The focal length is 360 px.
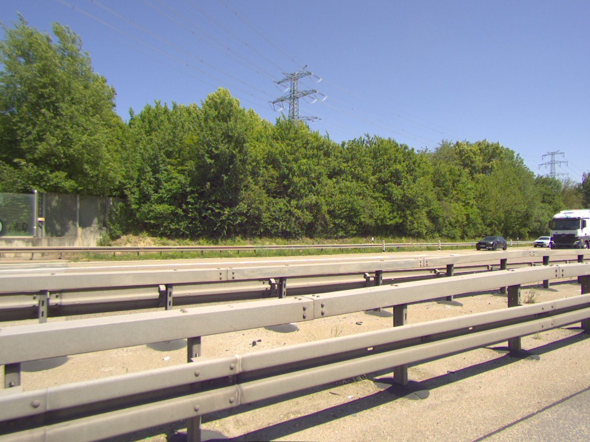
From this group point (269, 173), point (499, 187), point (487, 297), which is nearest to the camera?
point (487, 297)

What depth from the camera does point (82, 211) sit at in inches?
909

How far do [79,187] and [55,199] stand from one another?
1.66 m

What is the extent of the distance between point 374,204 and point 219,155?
825 inches

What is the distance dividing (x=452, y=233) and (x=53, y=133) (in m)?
48.8

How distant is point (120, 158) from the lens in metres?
24.1

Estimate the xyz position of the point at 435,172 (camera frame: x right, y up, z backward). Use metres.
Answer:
(20.83, 6.91, -55.26)

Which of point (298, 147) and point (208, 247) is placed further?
point (298, 147)

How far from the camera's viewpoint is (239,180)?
30.8 m

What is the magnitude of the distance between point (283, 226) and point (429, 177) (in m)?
33.6

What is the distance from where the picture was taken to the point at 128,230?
2551 centimetres

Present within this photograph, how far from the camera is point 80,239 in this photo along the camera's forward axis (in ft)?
74.6

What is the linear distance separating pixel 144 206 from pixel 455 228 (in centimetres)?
4228

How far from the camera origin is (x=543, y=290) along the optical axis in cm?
919

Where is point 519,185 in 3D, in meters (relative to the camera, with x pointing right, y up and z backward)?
(39.04, 5.91, -65.25)

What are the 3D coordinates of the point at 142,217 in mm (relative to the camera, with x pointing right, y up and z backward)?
(-11096, 254, -25820)

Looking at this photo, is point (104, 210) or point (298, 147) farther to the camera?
point (298, 147)

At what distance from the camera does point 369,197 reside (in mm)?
40179

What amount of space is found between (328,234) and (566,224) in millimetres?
23144

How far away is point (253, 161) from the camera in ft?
101

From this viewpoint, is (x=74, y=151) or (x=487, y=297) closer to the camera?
(x=487, y=297)

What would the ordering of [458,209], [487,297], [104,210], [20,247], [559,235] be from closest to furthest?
[487,297] < [20,247] < [104,210] < [559,235] < [458,209]

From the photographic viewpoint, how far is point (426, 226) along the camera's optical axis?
1865 inches
